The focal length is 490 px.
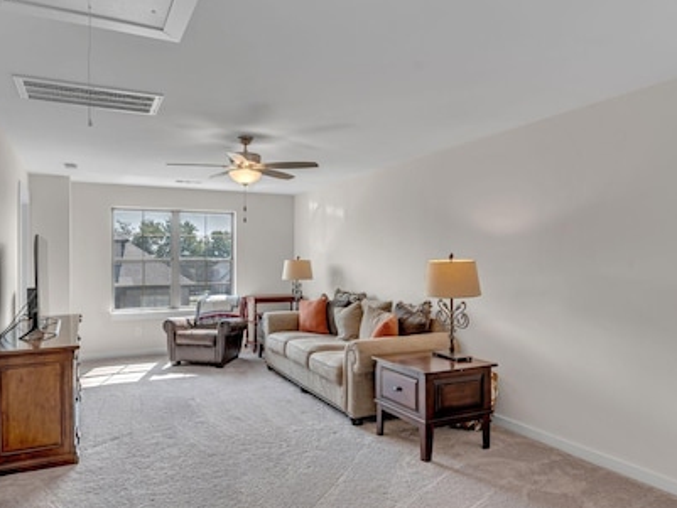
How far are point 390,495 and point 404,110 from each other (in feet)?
8.31

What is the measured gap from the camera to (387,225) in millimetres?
5562

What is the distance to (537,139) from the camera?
3849 millimetres

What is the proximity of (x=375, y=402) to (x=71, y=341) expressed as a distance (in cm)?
238

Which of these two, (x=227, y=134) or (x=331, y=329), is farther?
(x=331, y=329)

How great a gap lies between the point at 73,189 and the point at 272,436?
465 centimetres

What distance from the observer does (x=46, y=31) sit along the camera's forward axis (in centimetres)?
221

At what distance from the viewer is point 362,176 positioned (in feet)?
19.9

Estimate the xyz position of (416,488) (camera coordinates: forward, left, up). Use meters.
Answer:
(2.93, -0.46, -1.41)

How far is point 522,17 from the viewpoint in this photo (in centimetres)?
228

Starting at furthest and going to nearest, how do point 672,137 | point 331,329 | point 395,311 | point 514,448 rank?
point 331,329, point 395,311, point 514,448, point 672,137

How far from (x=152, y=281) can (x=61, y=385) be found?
399cm

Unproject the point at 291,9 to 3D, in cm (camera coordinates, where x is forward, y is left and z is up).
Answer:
(213, 21, 104)

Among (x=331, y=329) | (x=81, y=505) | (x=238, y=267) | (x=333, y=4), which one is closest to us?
(x=333, y=4)

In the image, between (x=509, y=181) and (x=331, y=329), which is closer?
(x=509, y=181)

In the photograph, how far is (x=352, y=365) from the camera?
4107 mm

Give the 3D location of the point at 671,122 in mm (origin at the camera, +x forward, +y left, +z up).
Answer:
(3061, -1927, 761)

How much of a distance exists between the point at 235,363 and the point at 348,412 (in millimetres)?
2608

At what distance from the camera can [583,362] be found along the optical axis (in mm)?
3503

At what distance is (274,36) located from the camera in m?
2.38

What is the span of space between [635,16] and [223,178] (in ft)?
15.0

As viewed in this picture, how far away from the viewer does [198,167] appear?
18.3 ft

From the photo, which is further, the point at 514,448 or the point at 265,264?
the point at 265,264
